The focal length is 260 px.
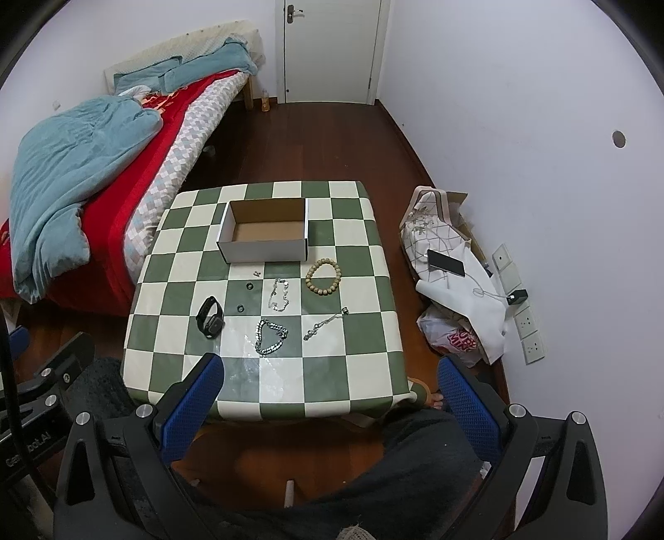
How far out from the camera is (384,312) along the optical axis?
1.613 ft

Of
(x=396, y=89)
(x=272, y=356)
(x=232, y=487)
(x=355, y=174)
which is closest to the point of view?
(x=272, y=356)

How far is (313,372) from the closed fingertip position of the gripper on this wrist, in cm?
31.9

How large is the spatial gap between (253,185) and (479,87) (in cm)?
102.1

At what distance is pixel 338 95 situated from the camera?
1975 millimetres

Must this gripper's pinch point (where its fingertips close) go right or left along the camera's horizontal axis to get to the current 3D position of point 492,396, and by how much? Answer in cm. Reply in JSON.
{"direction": "right", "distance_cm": 5.5}

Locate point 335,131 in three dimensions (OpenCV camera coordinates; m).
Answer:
(0.038, -1.145, 1.703)

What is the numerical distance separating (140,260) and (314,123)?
5.711 ft

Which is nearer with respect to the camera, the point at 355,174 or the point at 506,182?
the point at 506,182

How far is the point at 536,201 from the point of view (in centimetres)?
60.2

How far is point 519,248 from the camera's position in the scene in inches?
28.15

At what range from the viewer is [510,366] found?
74.8cm

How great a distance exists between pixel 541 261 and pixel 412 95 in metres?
1.41

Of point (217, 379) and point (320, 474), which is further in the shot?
point (320, 474)

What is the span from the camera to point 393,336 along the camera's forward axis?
18.36 inches

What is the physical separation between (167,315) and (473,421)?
0.55 m

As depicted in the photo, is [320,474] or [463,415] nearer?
[463,415]

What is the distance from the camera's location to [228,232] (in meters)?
0.53

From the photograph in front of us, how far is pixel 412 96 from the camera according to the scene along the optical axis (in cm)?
134.8

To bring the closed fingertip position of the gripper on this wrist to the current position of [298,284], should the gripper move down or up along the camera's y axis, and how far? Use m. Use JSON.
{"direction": "up", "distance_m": 0.032}

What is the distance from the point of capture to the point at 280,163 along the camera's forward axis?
4.725 ft

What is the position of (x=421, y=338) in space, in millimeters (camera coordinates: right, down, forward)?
(350, 218, 934)

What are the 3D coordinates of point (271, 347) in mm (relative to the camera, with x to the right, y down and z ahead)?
(-106, 116, 437)

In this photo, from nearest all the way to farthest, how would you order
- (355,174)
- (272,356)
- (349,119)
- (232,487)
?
(272,356)
(232,487)
(355,174)
(349,119)

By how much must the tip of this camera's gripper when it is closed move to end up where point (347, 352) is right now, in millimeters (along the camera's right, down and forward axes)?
(28, 89, 317)

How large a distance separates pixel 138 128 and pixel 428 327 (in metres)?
1.37

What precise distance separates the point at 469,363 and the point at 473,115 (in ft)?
3.44
